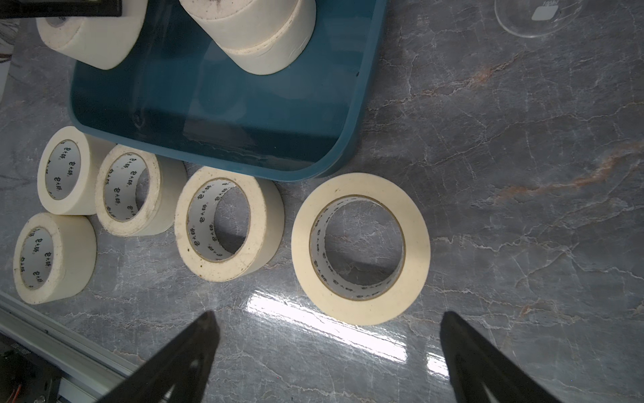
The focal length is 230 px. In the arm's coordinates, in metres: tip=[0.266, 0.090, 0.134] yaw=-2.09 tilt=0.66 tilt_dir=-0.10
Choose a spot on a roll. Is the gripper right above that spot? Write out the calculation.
Roll: pixel (356, 304)
Going straight down, the gripper lands at: (367, 272)
Offset right in the image: about -0.005 m
Offset up in the image: about -0.018 m
Image right, in the arm's axes = (cos(yaw), sin(yaw)) = (cos(-2.09), sin(-2.09)) = (-0.496, -0.868)
Image up, in the arm's axes = (-sin(yaw), cos(yaw)) = (0.868, -0.496)
Move = offset right * image right + offset up * image up = -0.005 * (-0.496, -0.868) + (-0.018) * (0.868, -0.496) = (-0.013, 0.013) m
Goal = tip + move = (0.266, 0.090) + (-0.013, 0.013) = (0.253, 0.103) m
Length of the move = sqrt((-0.013)^2 + 0.013^2) = 0.018 m
Lined up (within 0.02 m)? 0.018 < 0.02, so yes
